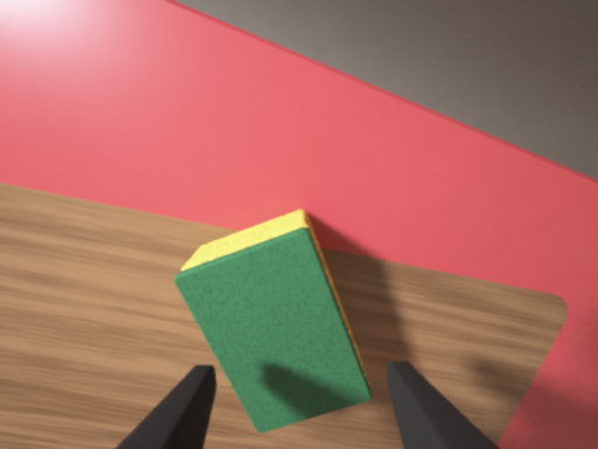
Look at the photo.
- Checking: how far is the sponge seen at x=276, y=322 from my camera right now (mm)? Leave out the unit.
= 118
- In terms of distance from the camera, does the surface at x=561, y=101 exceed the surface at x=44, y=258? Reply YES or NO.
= YES
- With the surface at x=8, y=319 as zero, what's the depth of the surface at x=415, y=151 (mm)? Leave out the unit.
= -21
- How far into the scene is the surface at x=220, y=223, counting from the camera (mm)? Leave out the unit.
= 142
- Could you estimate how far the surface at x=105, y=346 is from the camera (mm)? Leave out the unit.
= 161
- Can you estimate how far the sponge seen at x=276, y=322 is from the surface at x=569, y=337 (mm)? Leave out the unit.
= 171
